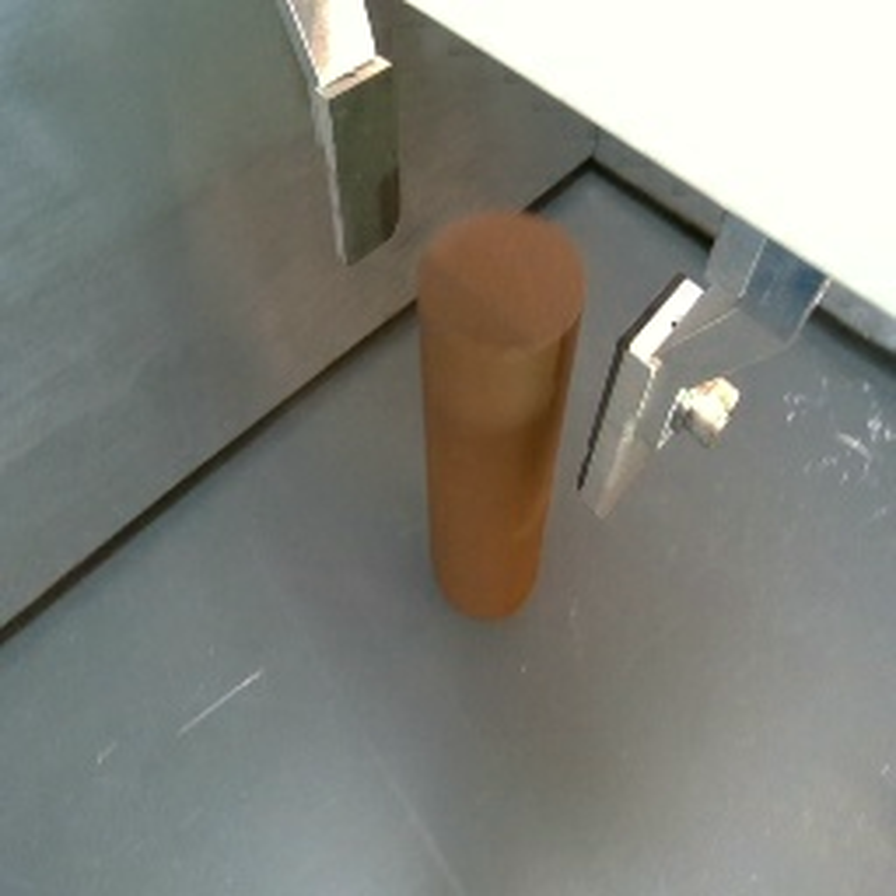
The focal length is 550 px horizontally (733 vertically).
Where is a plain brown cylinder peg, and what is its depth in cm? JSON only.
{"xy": [502, 295], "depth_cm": 12.8}
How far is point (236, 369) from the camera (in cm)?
22.9
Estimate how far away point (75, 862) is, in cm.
16.5
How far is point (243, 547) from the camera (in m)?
0.214
